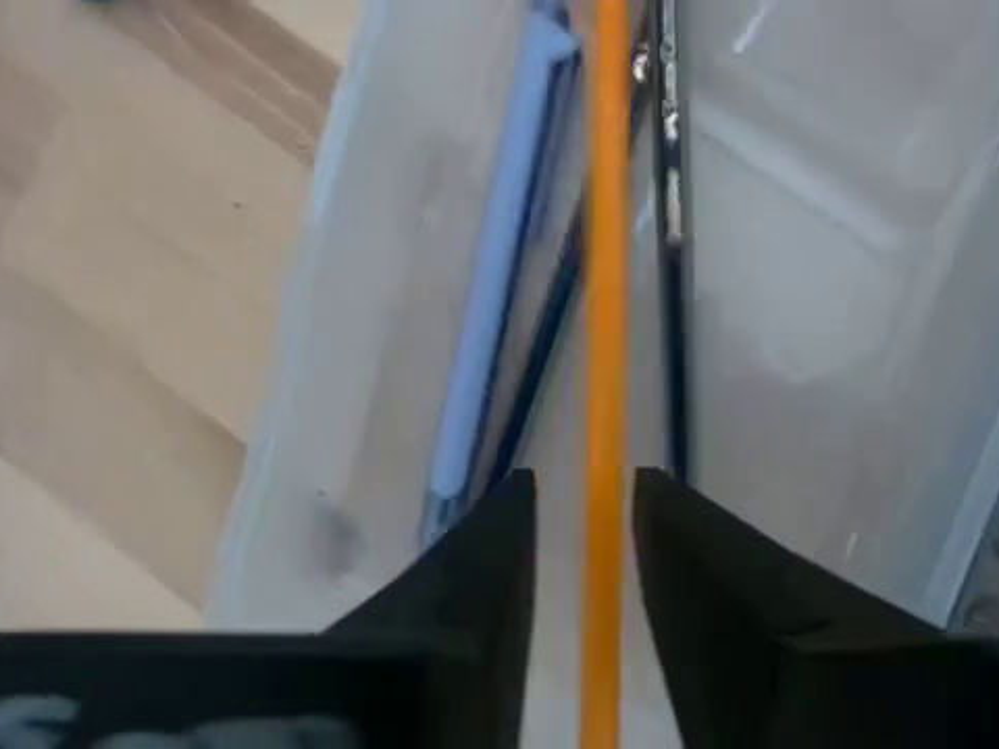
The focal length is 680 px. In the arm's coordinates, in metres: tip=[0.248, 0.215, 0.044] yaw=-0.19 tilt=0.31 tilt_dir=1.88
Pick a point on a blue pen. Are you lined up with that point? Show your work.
Blue pen: pixel (548, 55)
Where the gripper would land: (594, 438)
Offset right in the picture ≈ -0.011 m
Offset up in the picture ≈ 0.085 m
Picture right, in the arm's axes = (cos(yaw), sin(yaw)) = (cos(-0.19), sin(-0.19)) = (0.982, -0.189)
Picture up, in the arm's axes = (-sin(yaw), cos(yaw)) = (0.189, 0.982)
Move = offset right * picture right + offset up * picture up = -0.011 * (0.982, -0.189) + 0.085 * (0.189, 0.982) = (0.005, 0.086) m
Target = tip + move = (0.248, 0.215) + (0.005, 0.086) = (0.253, 0.301) m
Distance to move = sqrt(0.005^2 + 0.086^2) = 0.086 m
Lined up (within 0.02 m)? 0.086 >= 0.02, so no
